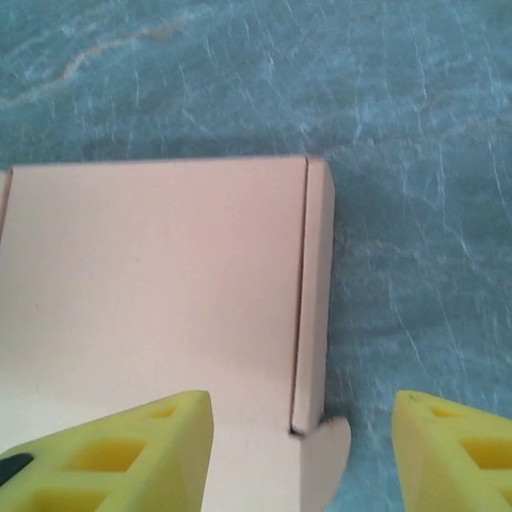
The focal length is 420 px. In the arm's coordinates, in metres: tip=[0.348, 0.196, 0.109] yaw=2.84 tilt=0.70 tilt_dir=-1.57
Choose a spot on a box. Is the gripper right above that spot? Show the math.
Box: pixel (158, 288)
Where the gripper would land: (354, 377)
Error right in the image ≈ -0.071 m
Error up in the image ≈ 0.036 m
Image right, in the arm's axes = (cos(yaw), sin(yaw)) = (cos(2.84), sin(2.84)) = (-0.955, 0.297)
Image up, in the arm's axes = (-sin(yaw), cos(yaw)) = (-0.297, -0.955)
Move = error right × image right + error up × image up = -0.071 × (-0.955, 0.297) + 0.036 × (-0.297, -0.955) = (0.057, -0.055) m
Target = tip + move = (0.348, 0.196) + (0.057, -0.055) = (0.405, 0.141) m
Distance to move = √(0.057² + (-0.055)²) = 0.079 m
Lined up (within 0.02 m)? 0.079 ≥ 0.02, so no
